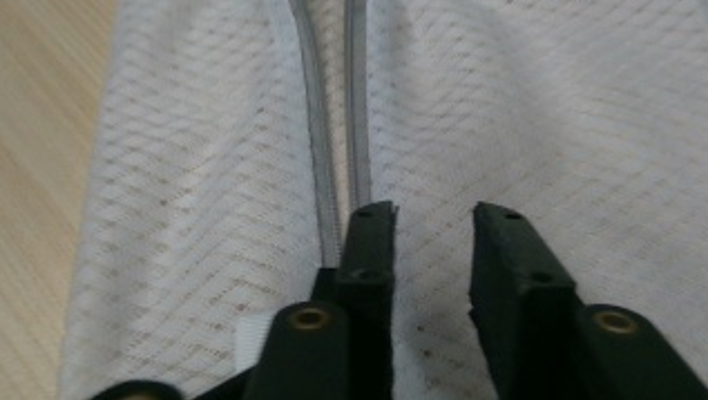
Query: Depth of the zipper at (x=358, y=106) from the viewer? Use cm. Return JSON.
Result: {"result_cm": 14.8}
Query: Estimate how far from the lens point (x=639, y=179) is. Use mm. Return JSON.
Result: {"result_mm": 135}
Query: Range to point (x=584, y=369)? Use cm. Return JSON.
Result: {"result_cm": 6.1}
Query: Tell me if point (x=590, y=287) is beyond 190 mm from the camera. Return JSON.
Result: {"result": false}
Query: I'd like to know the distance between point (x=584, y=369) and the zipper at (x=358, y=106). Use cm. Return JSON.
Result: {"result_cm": 10.4}
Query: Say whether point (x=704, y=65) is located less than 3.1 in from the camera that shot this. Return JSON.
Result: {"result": false}
